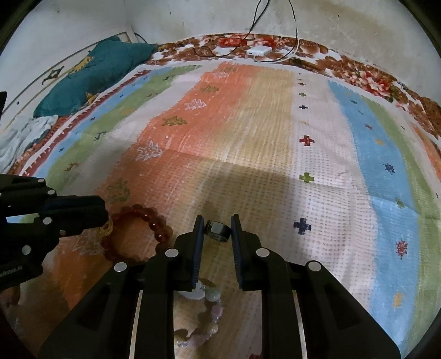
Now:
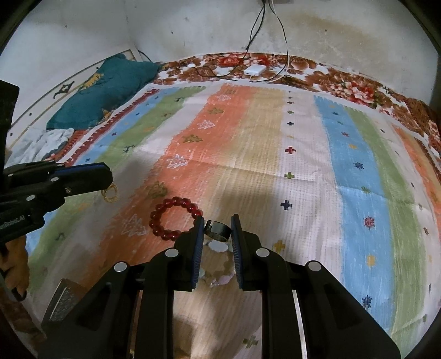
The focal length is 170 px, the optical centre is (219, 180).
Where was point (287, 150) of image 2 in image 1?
[302, 140]
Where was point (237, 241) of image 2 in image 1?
on the gripper
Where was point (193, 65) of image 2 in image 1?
[191, 46]
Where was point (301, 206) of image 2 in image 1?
[324, 228]
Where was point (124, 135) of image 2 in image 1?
[101, 120]
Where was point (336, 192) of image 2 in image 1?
[369, 206]
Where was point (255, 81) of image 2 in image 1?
[259, 61]
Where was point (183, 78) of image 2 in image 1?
[178, 58]
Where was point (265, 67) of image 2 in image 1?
[270, 48]
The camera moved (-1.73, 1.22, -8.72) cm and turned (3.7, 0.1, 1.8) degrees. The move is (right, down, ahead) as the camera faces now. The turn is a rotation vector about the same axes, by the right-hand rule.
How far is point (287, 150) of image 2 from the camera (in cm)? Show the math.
Match in image 1: (302, 140)
Lens distortion: too large to triangulate
Depth by eye: about 28.6 cm
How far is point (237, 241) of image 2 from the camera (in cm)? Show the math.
Match in image 1: it moves with the camera, so can't triangulate
Depth by eye: about 9.4 cm
